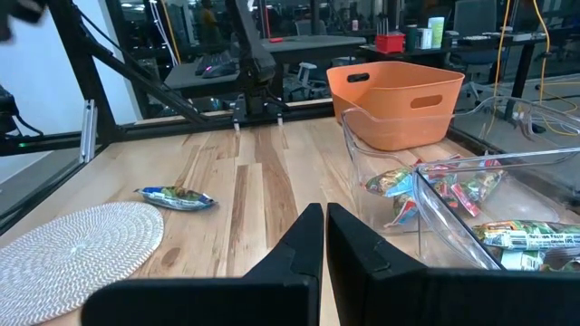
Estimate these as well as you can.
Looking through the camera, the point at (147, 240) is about 35.5 centimetres away.
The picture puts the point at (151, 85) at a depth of 70.3 centimetres.
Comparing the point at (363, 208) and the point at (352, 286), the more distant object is the point at (363, 208).
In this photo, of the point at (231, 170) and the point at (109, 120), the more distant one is the point at (109, 120).
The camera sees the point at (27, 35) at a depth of 216.9 centimetres.
